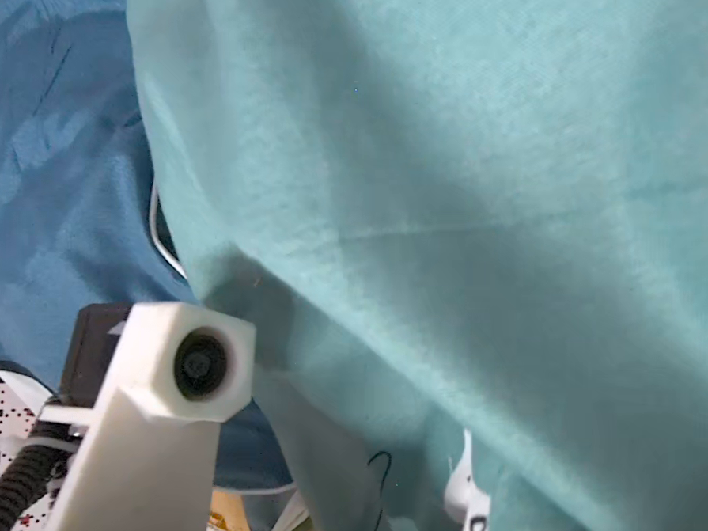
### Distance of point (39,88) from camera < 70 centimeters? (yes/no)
yes

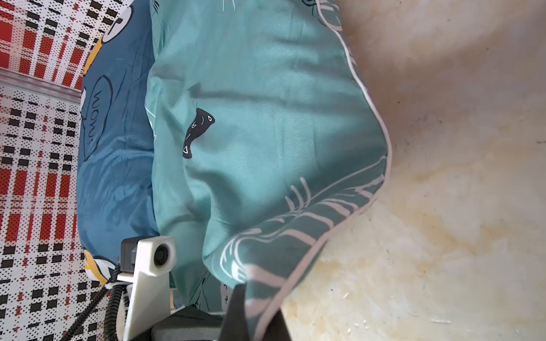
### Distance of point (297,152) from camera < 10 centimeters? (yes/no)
no

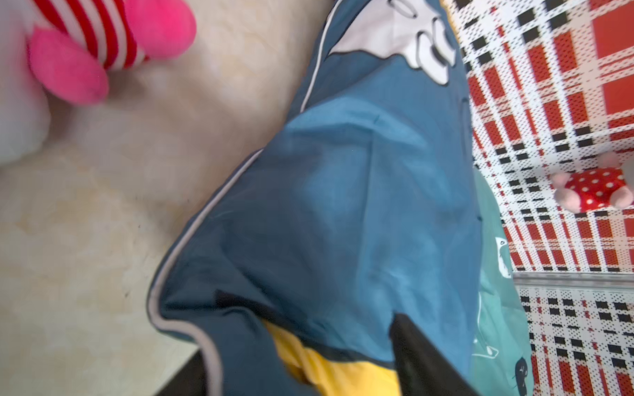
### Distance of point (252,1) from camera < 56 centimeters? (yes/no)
yes

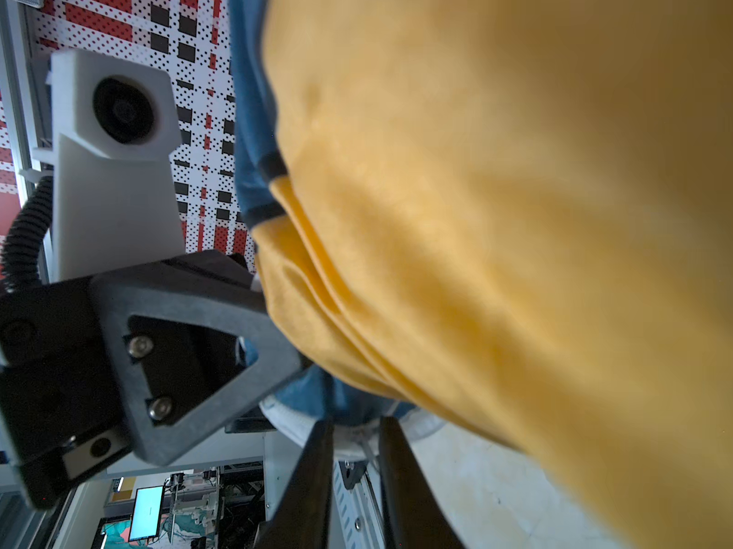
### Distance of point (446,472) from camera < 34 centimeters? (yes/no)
yes

